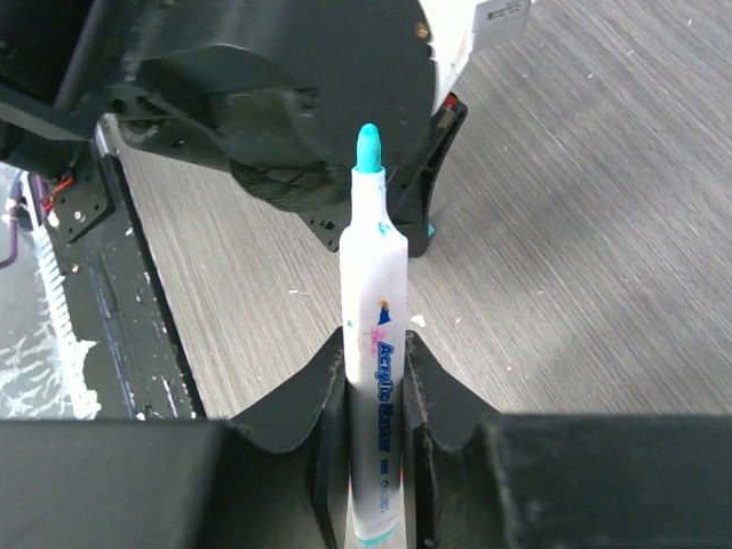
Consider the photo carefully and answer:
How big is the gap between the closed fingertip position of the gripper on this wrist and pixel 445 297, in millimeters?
189

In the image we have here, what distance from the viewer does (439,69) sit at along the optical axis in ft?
0.47

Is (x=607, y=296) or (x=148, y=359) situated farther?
(x=148, y=359)

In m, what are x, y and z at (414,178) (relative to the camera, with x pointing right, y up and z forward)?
(0.025, 0.049, 0.252)

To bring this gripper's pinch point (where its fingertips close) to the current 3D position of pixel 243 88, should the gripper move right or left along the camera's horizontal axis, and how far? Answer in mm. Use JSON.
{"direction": "left", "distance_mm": 34}

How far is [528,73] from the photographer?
1.108 feet

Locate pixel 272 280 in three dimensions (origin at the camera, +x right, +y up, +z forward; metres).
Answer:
(-0.074, -0.005, 0.396)

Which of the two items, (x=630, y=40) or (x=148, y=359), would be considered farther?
(x=148, y=359)

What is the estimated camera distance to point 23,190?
1.878ft

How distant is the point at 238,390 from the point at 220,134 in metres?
0.28

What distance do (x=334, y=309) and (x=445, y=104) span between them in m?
0.18

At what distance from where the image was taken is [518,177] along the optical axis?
32.6 cm

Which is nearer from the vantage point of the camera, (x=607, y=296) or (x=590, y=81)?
(x=607, y=296)

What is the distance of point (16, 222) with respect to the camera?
562mm

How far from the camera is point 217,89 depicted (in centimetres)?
13.3

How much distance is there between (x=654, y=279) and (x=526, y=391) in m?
0.10

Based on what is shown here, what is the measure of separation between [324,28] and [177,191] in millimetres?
389

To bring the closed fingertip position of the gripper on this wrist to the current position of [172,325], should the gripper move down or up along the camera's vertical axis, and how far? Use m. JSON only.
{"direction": "down", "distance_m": 0.025}

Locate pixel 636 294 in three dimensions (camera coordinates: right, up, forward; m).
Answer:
(0.158, -0.012, 0.281)

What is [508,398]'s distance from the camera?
0.30 metres

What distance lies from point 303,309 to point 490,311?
0.14 m

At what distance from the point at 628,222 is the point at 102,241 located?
0.47 metres

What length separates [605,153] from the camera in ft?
1.00

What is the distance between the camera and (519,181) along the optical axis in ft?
1.07

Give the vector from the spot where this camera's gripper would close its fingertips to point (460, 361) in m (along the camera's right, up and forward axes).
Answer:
(0.059, -0.037, 0.168)

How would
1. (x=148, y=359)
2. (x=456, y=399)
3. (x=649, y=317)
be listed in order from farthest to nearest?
(x=148, y=359)
(x=649, y=317)
(x=456, y=399)

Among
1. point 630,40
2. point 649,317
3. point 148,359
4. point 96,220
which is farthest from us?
point 96,220
